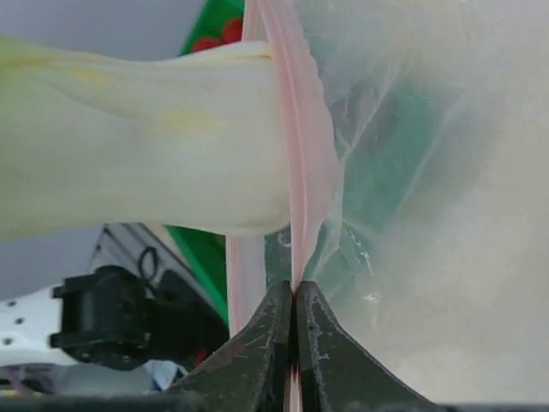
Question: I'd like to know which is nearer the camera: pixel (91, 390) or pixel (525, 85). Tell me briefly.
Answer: pixel (525, 85)

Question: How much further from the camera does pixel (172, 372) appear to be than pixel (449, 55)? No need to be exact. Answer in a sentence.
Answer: Pixel (172, 372) is 20 centimetres farther back.

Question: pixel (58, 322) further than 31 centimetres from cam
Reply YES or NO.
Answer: YES

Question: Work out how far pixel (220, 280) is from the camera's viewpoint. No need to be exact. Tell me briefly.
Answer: Estimated at 50 centimetres.

